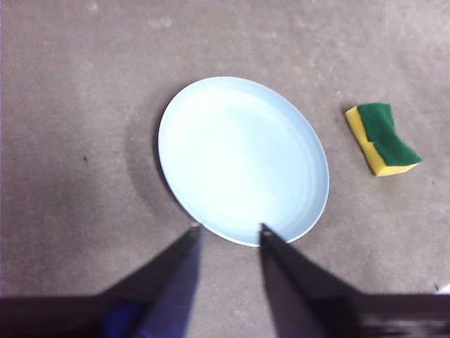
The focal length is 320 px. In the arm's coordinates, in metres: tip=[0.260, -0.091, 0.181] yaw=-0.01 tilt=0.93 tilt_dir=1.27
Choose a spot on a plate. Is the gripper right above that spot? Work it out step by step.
Plate: at (242, 158)
Where the gripper would land: (157, 295)
Error right in the picture ≈ 0.079 m
Error up in the picture ≈ 0.151 m
Picture right, in the arm's axes = (cos(yaw), sin(yaw)) = (cos(-0.01), sin(-0.01)) = (1.000, -0.010)
Picture up, in the arm's axes = (-sin(yaw), cos(yaw)) = (0.010, 1.000)
Move = error right × picture right + error up × picture up = 0.079 × (1.000, -0.010) + 0.151 × (0.010, 1.000) = (0.081, 0.150) m
New position = tip + move = (0.260, -0.091) + (0.081, 0.150) = (0.341, 0.059) m
Length of the move = √(0.081² + 0.150²) = 0.170 m
Lined up (within 0.02 m)? 0.170 ≥ 0.02, so no
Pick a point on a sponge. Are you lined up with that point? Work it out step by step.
Sponge: at (389, 156)
Where the gripper would land: (157, 295)
Error right in the picture ≈ 0.284 m
Error up in the picture ≈ 0.185 m
Picture right, in the arm's axes = (cos(yaw), sin(yaw)) = (cos(-0.01), sin(-0.01)) = (1.000, -0.010)
Picture up, in the arm's axes = (-sin(yaw), cos(yaw)) = (0.010, 1.000)
Move = error right × picture right + error up × picture up = 0.284 × (1.000, -0.010) + 0.185 × (0.010, 1.000) = (0.286, 0.182) m
New position = tip + move = (0.260, -0.091) + (0.286, 0.182) = (0.546, 0.091) m
Length of the move = √(0.286² + 0.182²) = 0.339 m
Lined up (within 0.02 m)? 0.339 ≥ 0.02, so no
